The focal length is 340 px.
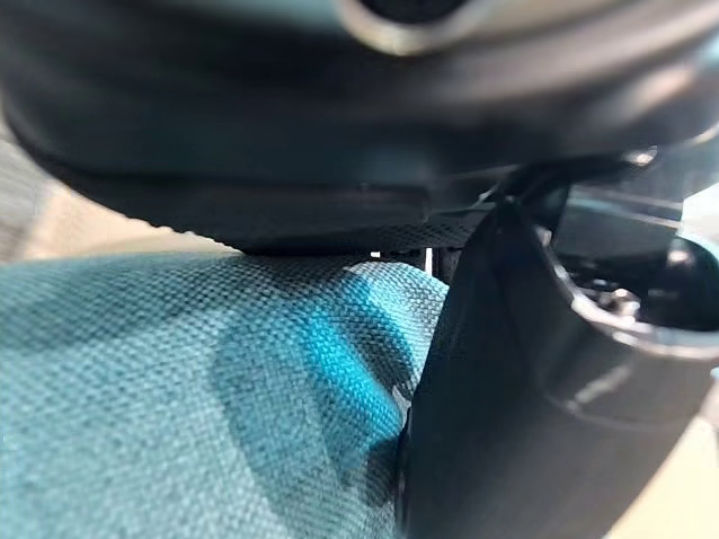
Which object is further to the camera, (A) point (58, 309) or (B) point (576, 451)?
(A) point (58, 309)

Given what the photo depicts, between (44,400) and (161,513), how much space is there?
0.033m

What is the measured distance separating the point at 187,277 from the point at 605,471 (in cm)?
9.3

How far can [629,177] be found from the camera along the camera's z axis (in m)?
0.056

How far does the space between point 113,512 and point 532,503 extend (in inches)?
3.28

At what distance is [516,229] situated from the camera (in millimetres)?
63

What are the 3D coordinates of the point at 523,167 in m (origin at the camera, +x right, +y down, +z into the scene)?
(0.029, -0.018, 0.060)

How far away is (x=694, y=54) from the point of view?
46 millimetres

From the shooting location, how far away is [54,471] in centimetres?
6.6

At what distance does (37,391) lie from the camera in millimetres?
71

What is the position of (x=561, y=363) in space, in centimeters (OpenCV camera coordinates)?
(3.4, 1.6, 5.5)

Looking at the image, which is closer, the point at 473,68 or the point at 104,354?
the point at 473,68

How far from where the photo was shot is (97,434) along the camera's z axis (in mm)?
71

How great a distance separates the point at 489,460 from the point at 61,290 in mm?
103

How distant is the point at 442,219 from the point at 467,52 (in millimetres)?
37

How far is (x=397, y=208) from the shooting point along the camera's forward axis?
7.0cm

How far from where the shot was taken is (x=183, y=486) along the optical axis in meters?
0.073

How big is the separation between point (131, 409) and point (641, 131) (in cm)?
11.0

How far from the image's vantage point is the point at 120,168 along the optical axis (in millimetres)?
66

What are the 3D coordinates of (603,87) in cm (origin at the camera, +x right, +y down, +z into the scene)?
(3.7, -2.7, 5.1)
